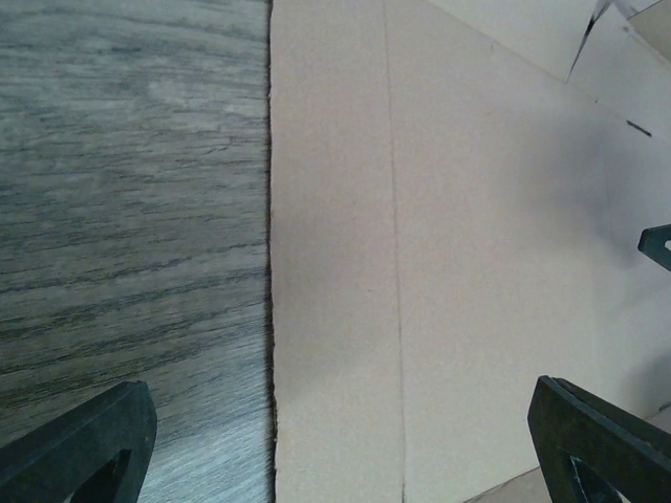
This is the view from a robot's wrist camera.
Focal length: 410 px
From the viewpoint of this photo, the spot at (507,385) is 0.219 meters away.
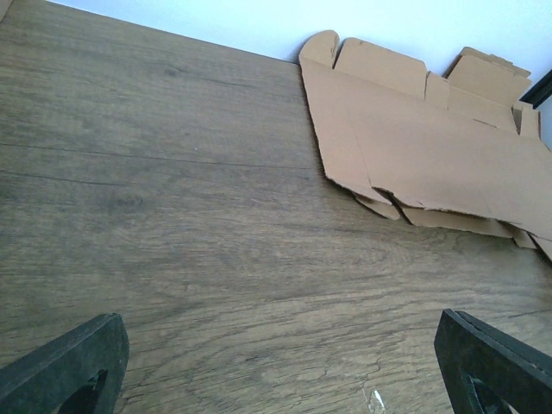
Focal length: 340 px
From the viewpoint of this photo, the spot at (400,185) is 0.399 meters away.
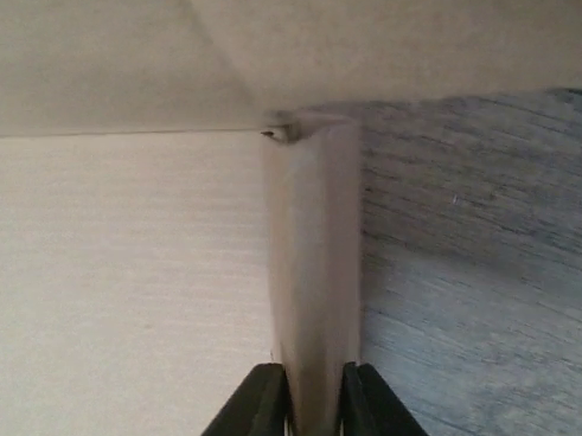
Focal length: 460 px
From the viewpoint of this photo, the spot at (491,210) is 0.128 meters away.
